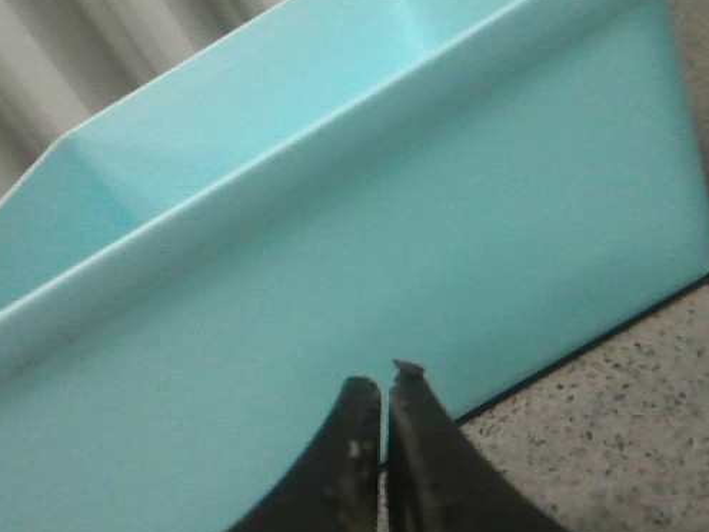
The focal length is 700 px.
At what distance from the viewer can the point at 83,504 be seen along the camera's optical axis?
0.187 meters

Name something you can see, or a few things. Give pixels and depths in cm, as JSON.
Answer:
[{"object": "blue box", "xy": [349, 259], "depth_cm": 17.0}]

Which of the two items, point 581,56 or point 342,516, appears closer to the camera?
point 342,516

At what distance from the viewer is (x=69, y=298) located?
0.517 feet

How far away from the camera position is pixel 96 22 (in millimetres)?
589

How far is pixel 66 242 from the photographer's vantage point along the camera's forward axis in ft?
1.182

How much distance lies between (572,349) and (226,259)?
106 mm

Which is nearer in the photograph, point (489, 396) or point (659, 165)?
point (659, 165)

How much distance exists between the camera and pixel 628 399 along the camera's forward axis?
190mm

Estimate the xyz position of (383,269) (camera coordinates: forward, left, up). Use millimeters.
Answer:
(173, -7, -1)

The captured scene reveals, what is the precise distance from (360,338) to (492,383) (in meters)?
0.047

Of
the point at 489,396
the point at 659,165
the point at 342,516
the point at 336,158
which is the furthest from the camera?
the point at 489,396

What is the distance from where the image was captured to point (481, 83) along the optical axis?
0.156 meters

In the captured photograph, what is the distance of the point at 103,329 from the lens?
16.4 centimetres

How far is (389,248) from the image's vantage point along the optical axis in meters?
0.171

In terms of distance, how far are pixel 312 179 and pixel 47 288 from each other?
6.2 cm

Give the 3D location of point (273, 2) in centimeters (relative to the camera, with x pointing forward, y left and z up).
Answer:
(59.7, 6.8, 22.2)

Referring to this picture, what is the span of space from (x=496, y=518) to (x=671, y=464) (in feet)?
0.394
